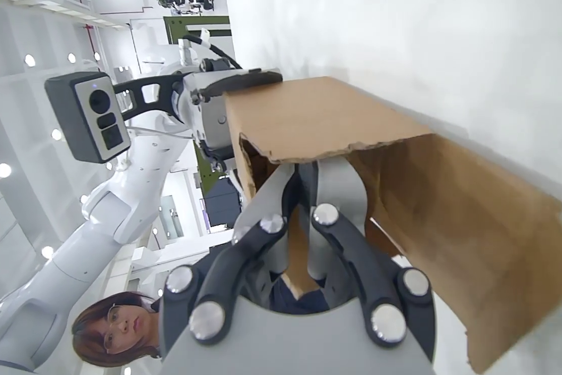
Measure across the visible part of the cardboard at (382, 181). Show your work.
Physical span ≈ 16.7 cm
Edge pixels: (259, 87), (550, 311)
Span in the image = √((550 - 259)² + (311 - 87)²) = 367 px
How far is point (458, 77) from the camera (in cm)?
9.1
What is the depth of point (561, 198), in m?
0.066
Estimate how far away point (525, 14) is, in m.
0.065
